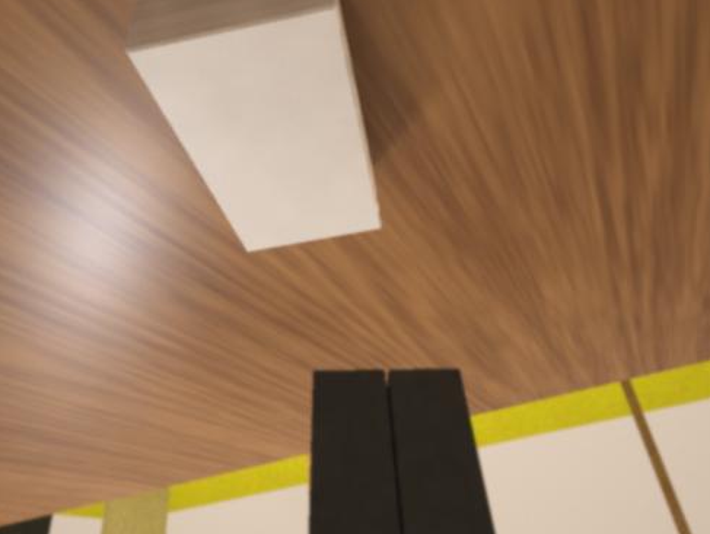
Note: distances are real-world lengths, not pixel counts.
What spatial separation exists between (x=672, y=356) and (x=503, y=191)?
0.336 m

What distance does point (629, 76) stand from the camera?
0.207 metres

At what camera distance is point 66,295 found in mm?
300

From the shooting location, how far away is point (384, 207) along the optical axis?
0.262 meters

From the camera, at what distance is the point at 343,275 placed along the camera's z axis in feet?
1.024

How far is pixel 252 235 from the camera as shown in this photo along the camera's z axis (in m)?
0.214

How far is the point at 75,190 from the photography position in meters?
0.229

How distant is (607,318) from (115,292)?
13.31 inches

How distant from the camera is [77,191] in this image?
0.230m

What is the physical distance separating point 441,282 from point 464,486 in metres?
0.247

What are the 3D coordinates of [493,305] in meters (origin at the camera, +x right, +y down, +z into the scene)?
(0.093, 0.026, 0.366)

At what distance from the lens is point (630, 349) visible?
465 millimetres

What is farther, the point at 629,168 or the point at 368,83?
the point at 629,168

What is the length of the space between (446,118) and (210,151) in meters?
0.097

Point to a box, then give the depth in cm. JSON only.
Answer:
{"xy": [261, 92], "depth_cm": 15.5}

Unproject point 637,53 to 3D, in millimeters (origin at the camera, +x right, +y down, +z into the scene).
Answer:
(104, -79, 198)
